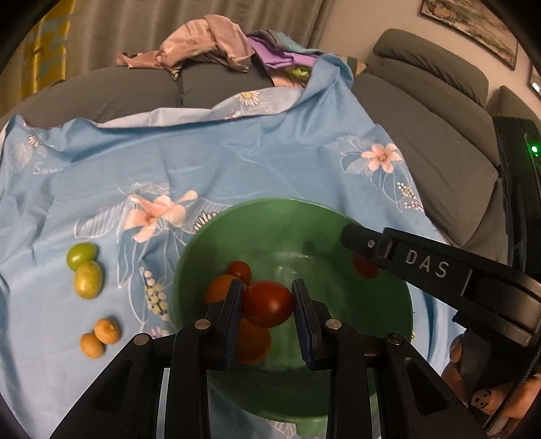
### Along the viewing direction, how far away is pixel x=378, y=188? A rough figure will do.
0.46 m

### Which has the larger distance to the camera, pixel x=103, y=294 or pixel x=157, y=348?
Pixel x=103, y=294

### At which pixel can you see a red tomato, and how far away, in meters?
x=267, y=304, 0.10 m

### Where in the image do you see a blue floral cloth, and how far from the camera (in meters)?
x=236, y=159, 0.38 m

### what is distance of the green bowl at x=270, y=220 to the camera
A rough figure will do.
0.22 m

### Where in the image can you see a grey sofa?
x=422, y=111

